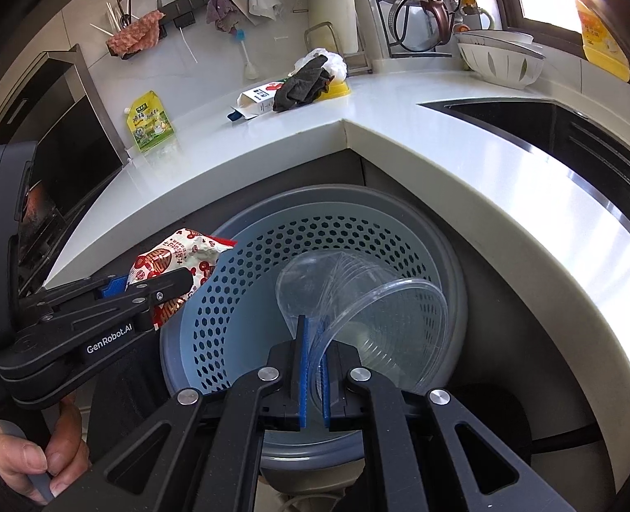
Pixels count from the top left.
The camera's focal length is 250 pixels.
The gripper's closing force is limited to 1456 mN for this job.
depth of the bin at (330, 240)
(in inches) 12.6 inches.
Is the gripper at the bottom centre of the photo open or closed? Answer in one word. Closed
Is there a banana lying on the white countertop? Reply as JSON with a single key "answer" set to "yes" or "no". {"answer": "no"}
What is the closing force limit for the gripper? 1456 mN
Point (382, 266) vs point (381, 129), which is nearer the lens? Point (381, 129).
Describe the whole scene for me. This is a kitchen with a curved white countertop, a dark sink on the right and various items along the wall. Below the counter is a blue-grey basket with holes, with a clear plastic container in it. Two black grippers are in view, and the one on the left holds a red and white packet.
